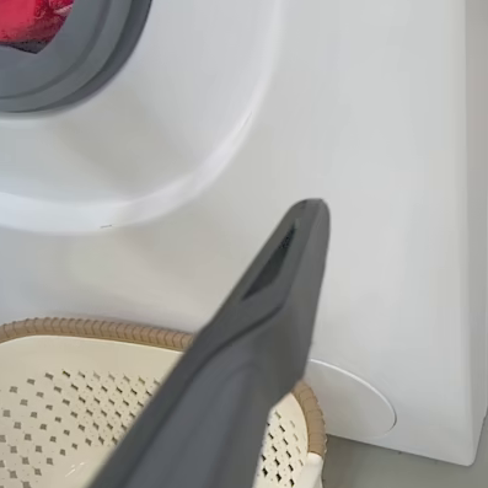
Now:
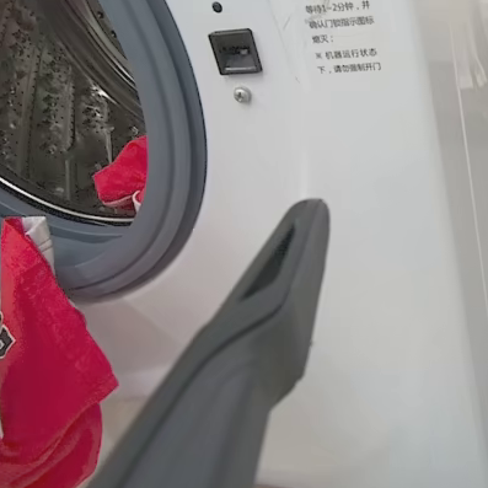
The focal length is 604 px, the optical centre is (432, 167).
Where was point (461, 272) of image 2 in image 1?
[468, 108]
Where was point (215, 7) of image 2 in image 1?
out of view
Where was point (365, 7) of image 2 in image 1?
out of view
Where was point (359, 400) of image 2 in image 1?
[331, 255]
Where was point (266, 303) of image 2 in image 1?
on the gripper
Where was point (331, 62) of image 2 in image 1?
out of view
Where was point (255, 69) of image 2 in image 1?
out of view
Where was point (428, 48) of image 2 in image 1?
out of view
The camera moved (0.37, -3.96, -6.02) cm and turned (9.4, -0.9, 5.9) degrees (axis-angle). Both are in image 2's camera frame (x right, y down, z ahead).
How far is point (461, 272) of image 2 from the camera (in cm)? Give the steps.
Same point in image 1: (468, 108)
Lens distortion: small
With the camera's turn undone = (468, 108) rotated by (-9.4, 0.9, -5.9) degrees = (476, 203)
Shift in y = 203 − 272 = -69 px
Pixels from centre = 203 − 167 = 36 px
Depth = (focal length × move down − pixels from centre × move ahead) ÷ shift = (604 × (-3.96) − 36 × (-6.02)) ÷ (-69) = (-2391.84 − (-216.72)) ÷ (-69) = -2175.12 ÷ (-69) = 31.5 cm
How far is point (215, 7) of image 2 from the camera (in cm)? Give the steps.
Same point in image 1: out of view, so can't triangulate
Estimated depth ≈ 27.9 cm
